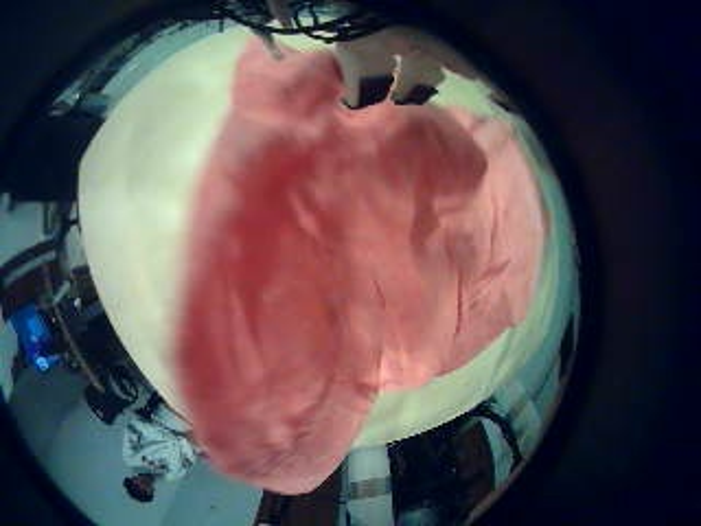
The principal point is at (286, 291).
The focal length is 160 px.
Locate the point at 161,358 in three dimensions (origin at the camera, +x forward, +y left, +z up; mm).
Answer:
(210, 200, -107)

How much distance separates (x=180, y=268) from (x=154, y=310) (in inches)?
3.31

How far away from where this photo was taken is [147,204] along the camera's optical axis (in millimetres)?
123

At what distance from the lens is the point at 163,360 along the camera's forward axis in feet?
0.692

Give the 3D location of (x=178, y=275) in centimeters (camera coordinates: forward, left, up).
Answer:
(14.6, 10.8, 1.7)

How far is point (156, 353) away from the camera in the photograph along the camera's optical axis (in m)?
0.208

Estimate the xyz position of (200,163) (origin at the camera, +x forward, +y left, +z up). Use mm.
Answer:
(104, 72, 107)

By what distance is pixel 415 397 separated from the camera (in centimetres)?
16.1

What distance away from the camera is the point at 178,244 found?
0.133m

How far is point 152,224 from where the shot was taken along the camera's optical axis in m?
0.130

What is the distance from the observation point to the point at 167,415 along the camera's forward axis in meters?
0.708

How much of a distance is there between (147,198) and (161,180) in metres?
0.026

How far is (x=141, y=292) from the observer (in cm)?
16.6

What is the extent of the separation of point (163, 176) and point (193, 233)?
72 mm

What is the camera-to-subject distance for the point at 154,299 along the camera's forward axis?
16.4 centimetres

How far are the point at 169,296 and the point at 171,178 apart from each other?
0.122 metres
